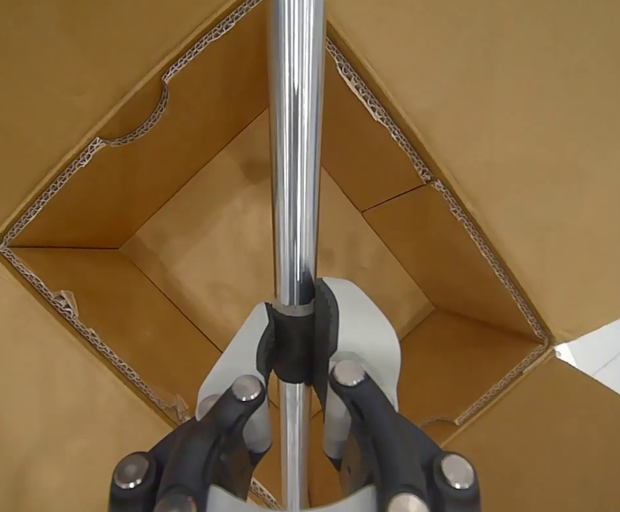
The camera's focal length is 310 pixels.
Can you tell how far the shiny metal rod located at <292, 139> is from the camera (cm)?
The distance between the lens and the shiny metal rod located at <292, 139> is 10.3 cm.
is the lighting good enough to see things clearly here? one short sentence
yes, the scene is evenly lit and easy to make out.
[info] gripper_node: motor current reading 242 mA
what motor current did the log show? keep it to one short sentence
the log showed a motor current of 242 mA.
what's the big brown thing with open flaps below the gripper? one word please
box
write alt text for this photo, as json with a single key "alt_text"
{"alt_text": "a gripper with a shiny metal rod between its fingers, above an open, empty cardboard box"}
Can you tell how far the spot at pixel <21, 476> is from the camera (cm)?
The spot at pixel <21, 476> has a depth from the camera of 16.7 cm.
